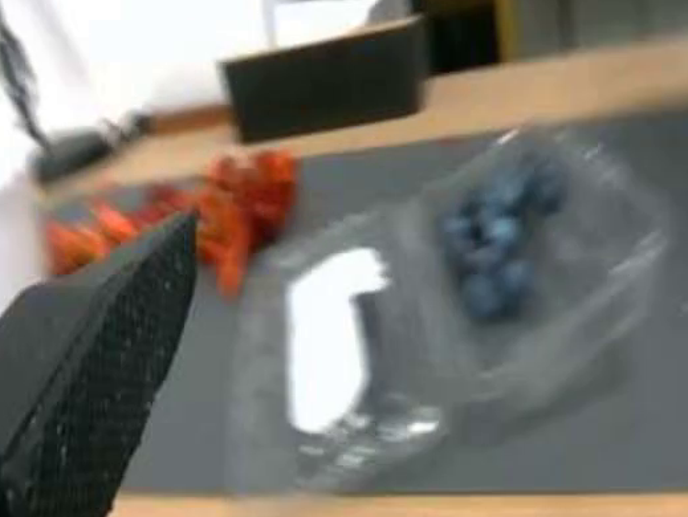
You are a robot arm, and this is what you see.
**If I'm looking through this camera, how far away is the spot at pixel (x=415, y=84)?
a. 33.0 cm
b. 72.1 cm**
b

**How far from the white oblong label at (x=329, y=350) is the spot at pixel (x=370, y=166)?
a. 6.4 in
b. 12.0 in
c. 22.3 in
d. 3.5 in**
b

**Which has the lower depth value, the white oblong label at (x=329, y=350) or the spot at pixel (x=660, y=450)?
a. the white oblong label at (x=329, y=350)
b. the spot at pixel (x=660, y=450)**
b

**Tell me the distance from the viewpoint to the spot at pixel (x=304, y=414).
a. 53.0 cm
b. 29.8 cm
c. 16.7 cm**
b

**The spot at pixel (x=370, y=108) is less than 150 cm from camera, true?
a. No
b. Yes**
b

